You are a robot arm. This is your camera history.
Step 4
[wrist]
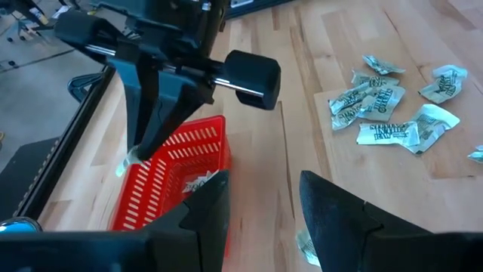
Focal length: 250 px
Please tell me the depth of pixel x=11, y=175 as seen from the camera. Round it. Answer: I'd say 187 centimeters.
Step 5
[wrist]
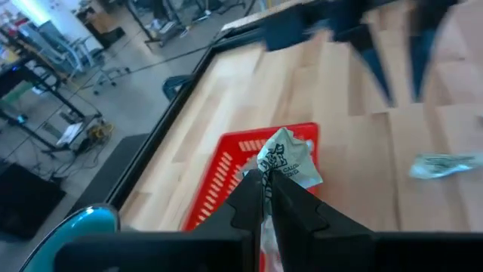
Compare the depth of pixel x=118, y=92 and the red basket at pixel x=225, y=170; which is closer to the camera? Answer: The red basket at pixel x=225, y=170 is closer to the camera.
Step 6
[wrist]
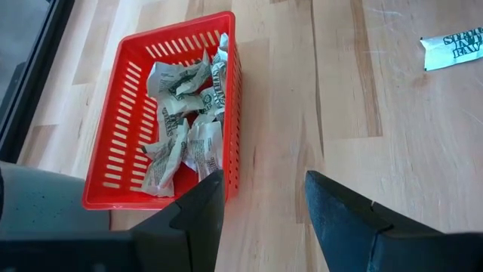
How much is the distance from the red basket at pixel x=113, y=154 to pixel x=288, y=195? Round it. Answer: The distance is about 14 centimeters.
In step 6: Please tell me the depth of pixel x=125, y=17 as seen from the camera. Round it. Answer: Roughly 33 centimeters from the viewpoint.
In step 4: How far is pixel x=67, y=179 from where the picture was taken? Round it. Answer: Around 38 centimeters.
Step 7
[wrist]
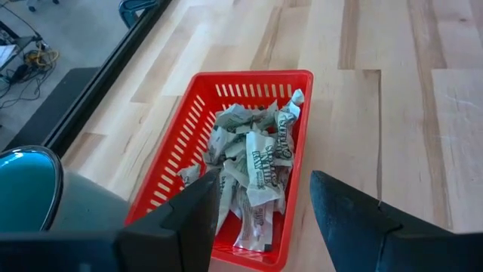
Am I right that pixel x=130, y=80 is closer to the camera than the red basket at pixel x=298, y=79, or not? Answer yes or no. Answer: No.
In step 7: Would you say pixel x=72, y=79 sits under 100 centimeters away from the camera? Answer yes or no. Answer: No.
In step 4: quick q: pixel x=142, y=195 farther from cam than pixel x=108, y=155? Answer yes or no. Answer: No.
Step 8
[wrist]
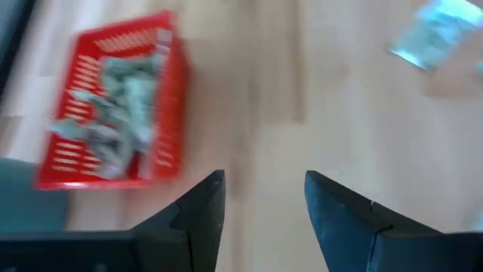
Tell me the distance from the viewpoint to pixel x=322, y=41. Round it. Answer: Roughly 22 centimeters from the viewpoint.
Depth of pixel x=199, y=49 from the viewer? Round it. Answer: Looks like 26 centimeters.
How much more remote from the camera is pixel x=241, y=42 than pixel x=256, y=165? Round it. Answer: It's 4 centimeters deeper.
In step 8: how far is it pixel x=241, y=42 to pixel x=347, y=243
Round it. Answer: About 22 centimeters, straight-line.
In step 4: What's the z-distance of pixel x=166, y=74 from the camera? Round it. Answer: It's roughly 18 centimeters from the lens.
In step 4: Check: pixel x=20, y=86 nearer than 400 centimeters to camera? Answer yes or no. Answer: Yes.
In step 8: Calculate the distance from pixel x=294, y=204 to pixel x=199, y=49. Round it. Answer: ~18 centimeters
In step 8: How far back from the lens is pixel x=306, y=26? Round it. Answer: 23 centimeters from the camera.
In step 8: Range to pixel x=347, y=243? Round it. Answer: Estimated at 7 centimeters.
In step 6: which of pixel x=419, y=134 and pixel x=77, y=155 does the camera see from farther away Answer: Pixel x=77, y=155 sits farther back.
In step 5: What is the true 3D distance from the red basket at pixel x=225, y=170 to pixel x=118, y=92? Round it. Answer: They're about 378 centimeters apart.
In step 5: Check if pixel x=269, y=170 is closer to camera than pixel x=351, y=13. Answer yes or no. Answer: Yes.
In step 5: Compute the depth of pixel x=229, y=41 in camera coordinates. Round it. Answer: It's roughly 59 centimeters from the lens.
